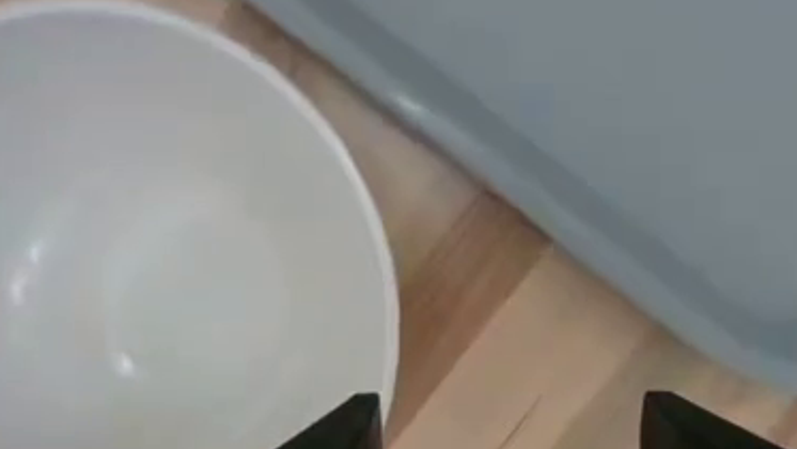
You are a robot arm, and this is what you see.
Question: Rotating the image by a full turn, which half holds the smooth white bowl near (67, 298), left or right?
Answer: left

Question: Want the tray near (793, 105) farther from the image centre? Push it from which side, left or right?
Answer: left

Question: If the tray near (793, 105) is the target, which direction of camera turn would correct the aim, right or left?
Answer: right

